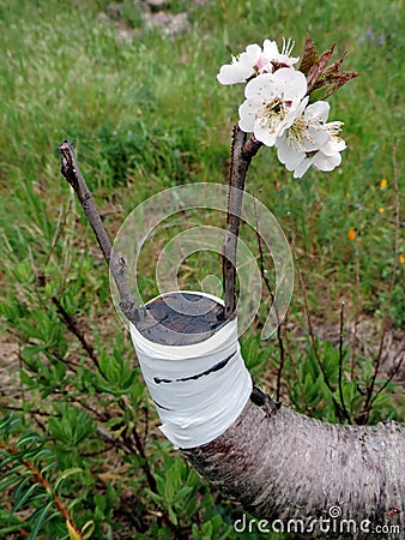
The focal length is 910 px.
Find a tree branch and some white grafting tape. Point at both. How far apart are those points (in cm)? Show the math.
Tree branch: pixel (234, 209), depth ≈ 49.4 cm
White grafting tape: pixel (193, 387), depth ≈ 52.3 cm
Gap in the image plane ≈ 10.2 cm
Depth gap = 52.3 - 49.4 = 2.9 cm
Distance = √(gap in the image plane² + depth gap²) = √(10.2² + 2.9²) = 10.6 cm
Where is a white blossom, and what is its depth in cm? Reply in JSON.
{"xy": [257, 61], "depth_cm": 48.4}
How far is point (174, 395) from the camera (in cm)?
52.9
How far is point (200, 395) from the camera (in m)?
0.53
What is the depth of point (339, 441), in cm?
59.0
